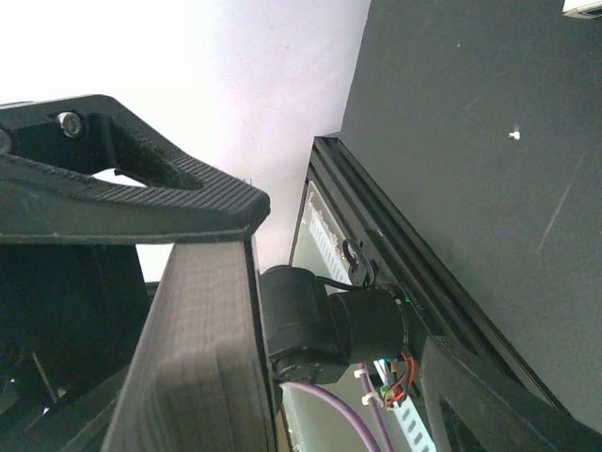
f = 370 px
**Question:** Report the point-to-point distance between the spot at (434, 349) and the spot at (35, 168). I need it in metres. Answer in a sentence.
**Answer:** I get 0.098 m.

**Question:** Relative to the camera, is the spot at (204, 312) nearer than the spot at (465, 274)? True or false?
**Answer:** true

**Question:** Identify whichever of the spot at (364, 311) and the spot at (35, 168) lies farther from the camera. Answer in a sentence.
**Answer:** My answer is the spot at (364, 311).

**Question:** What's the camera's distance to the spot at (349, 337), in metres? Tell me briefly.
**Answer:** 0.294 m or so.

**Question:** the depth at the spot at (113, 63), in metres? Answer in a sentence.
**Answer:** It's roughly 0.440 m from the lens.

